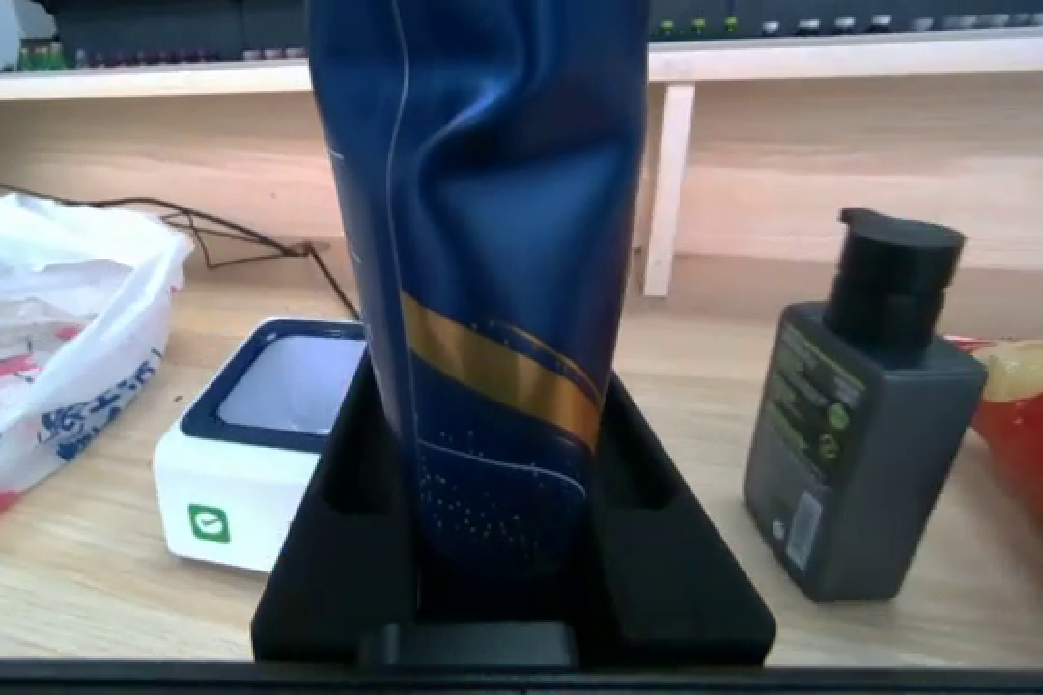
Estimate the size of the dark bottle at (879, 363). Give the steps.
Actual size ≈ 14.0 cm
Edge pixels: (826, 598), (912, 220)
Size in the image = √((912 − 826)² + (598 − 220)²) = 388 px
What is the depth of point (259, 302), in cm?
53.2
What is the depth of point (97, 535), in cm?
29.4
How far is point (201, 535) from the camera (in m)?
0.258
